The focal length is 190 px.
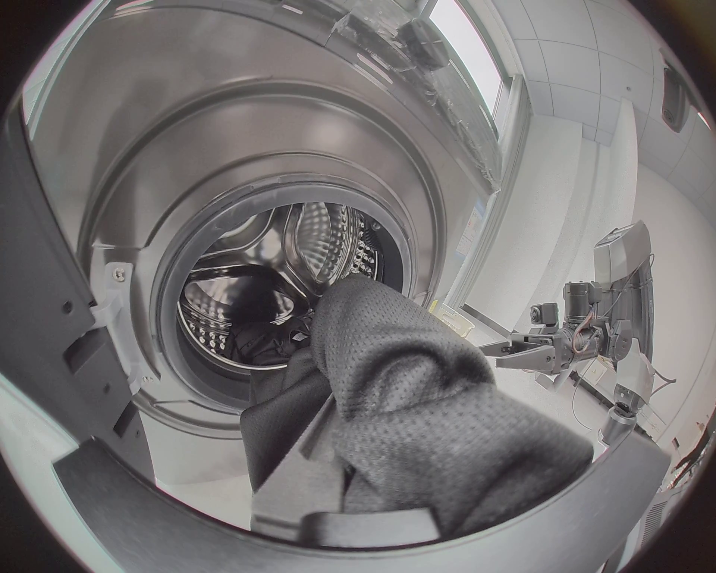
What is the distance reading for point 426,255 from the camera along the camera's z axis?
0.916 ft

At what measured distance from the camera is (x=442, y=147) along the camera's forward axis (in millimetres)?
183

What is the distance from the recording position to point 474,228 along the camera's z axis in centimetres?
32.4

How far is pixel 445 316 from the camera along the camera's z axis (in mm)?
920

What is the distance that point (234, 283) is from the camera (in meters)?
0.417

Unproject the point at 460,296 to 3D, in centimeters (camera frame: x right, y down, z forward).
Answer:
(124.1, 13.5, 215.9)

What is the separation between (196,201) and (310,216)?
37.5 centimetres

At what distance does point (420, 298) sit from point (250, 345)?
35.5cm

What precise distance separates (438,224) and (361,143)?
0.159 metres

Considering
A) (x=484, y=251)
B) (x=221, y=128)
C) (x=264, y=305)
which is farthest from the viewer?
(x=484, y=251)

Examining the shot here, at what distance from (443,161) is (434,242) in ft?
0.374

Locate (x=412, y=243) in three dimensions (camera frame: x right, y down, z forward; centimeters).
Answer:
(7.3, -5.7, 25.0)

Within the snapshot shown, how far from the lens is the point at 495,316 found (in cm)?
194.4

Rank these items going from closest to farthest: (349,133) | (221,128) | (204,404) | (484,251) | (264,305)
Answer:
1. (221,128)
2. (349,133)
3. (204,404)
4. (264,305)
5. (484,251)

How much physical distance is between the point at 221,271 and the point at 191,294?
0.302 feet

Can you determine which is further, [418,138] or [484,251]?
[484,251]

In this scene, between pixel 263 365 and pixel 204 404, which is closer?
pixel 204 404

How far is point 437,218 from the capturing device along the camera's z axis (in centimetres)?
24.5

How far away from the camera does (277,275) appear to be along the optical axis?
46.9cm

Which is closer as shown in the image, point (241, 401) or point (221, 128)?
point (221, 128)

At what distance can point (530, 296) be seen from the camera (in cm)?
164.4

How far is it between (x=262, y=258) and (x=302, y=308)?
0.206 m

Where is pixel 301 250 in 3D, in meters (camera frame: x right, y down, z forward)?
(-0.143, -0.090, 0.478)
